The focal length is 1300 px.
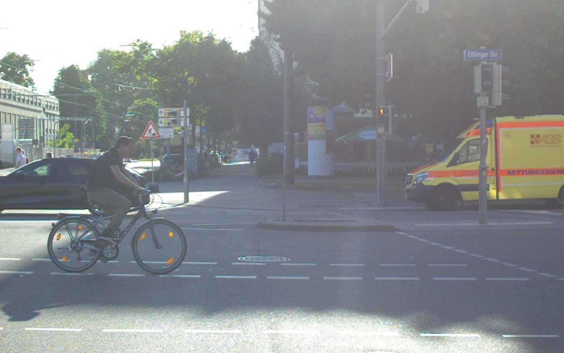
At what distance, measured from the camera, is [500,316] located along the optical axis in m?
13.0

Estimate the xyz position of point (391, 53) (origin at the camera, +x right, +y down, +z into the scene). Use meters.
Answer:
(3.43, -3.81, 40.60)

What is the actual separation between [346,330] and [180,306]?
7.56 ft

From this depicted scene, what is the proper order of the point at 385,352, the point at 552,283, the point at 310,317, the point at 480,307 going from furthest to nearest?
the point at 552,283 > the point at 480,307 > the point at 310,317 > the point at 385,352

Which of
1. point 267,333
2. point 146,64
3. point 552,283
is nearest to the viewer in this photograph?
point 267,333

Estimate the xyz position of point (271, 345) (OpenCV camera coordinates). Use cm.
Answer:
(-9, 141, 1086)

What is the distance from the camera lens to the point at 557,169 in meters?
37.2

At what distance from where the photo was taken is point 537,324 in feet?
40.8

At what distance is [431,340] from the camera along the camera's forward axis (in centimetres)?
1135

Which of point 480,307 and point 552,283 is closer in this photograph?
point 480,307

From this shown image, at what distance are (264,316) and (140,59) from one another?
2630 inches

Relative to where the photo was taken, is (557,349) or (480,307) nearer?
(557,349)

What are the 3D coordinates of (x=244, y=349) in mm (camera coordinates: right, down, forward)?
(-305, 1406, 10576)

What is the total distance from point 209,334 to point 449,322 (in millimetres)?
2475

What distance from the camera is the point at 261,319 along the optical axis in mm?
12504

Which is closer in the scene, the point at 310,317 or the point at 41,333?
the point at 41,333

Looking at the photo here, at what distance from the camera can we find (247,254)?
19.8m

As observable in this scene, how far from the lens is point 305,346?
35.0ft

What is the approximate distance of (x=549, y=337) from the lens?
11588 millimetres

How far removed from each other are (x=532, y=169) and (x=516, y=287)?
21937 mm

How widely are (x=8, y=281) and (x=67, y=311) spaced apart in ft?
9.22

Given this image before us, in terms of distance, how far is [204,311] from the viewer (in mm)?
13017

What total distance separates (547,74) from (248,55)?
37113 mm
